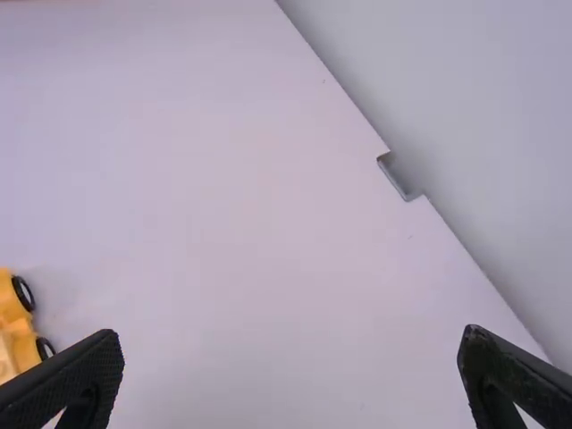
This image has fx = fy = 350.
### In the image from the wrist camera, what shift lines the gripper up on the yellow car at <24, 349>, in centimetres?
left by 16.8 / down by 9.8

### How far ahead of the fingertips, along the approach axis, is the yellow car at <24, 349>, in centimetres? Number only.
9.1

